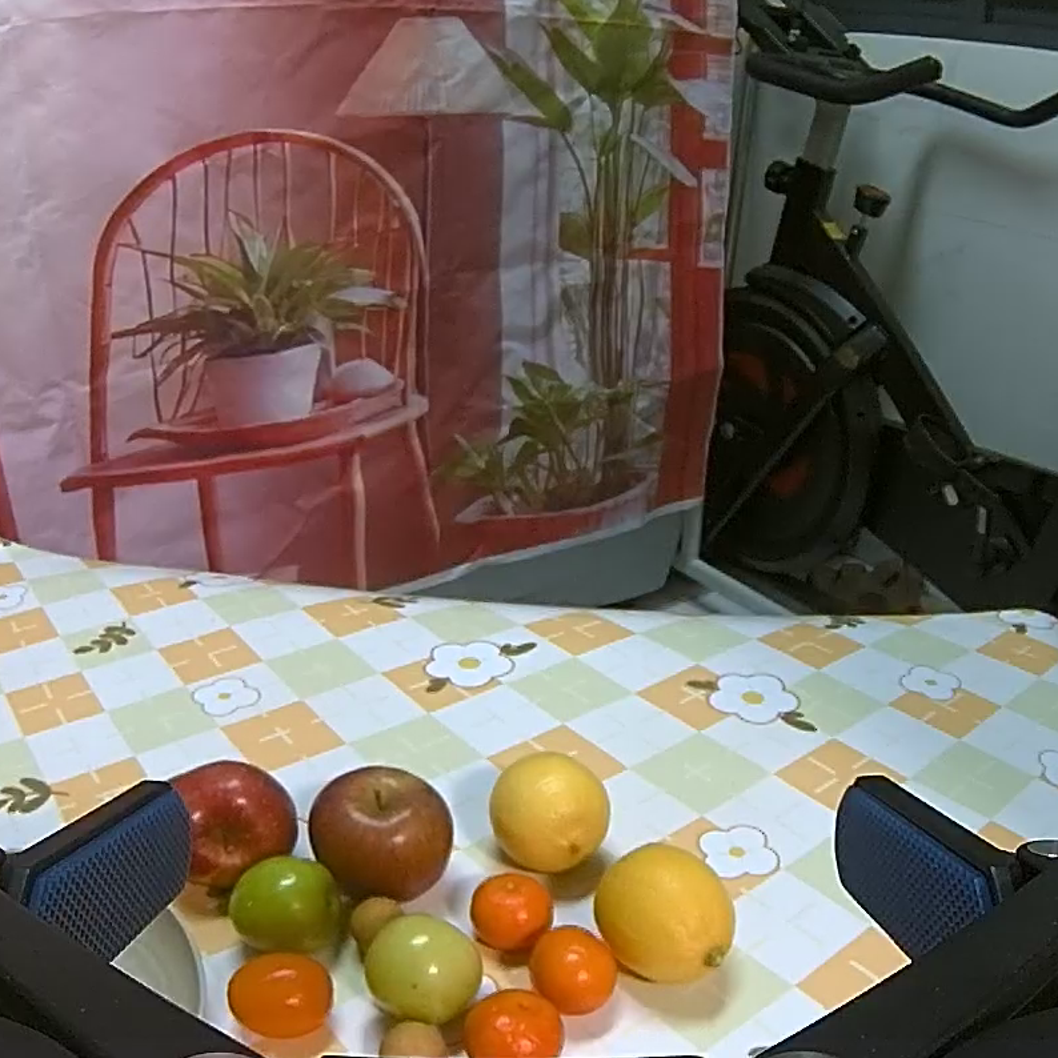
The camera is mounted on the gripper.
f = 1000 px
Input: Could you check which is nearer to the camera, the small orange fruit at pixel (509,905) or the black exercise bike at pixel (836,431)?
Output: The small orange fruit.
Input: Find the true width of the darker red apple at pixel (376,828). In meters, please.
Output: Roughly 0.065 m.
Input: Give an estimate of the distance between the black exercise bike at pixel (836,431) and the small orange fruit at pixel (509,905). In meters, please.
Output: Roughly 1.187 m.
